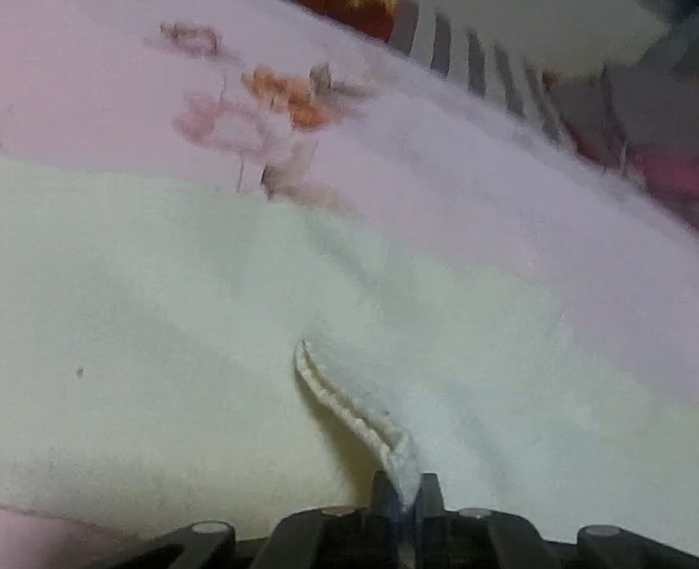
[INFO] the surface at (36, 138) camera depth: 0.20 m
[INFO] depth at the surface at (233, 329): 0.18 m
[INFO] pink floral bedspread (x, y): (27, 47)
